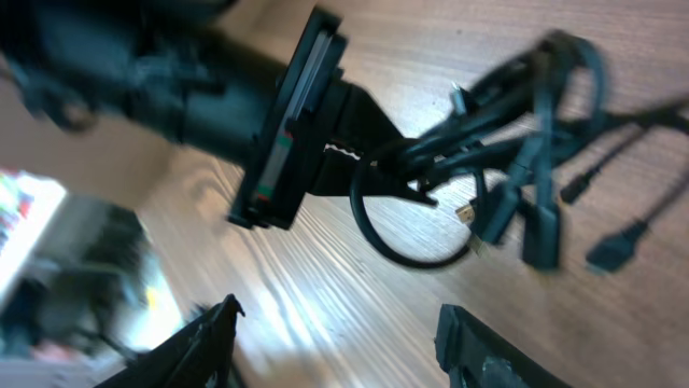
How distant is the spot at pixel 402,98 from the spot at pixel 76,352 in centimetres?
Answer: Around 284.7 cm.
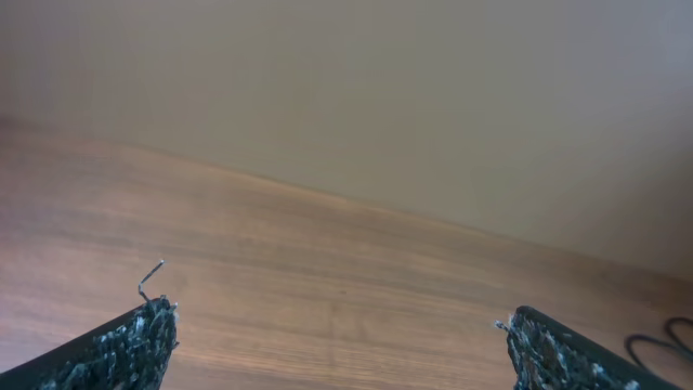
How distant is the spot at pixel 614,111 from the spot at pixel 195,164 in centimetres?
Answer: Around 76.1 cm.
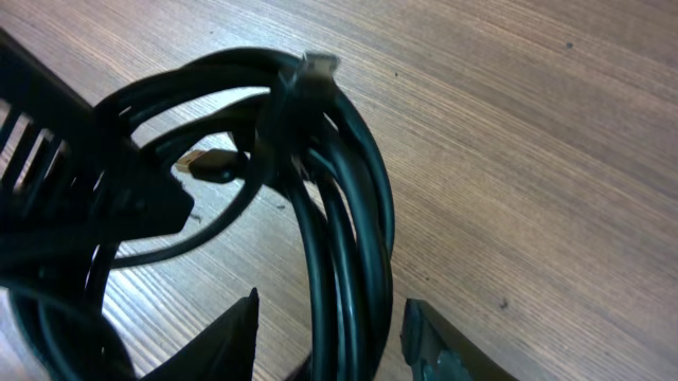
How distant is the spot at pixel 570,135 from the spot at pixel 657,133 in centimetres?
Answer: Around 5.9 cm.
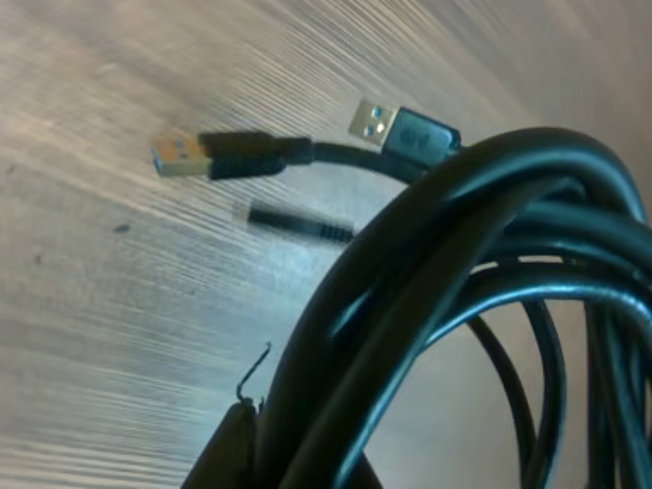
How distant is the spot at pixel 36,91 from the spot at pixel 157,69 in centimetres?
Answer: Around 4.9 cm.
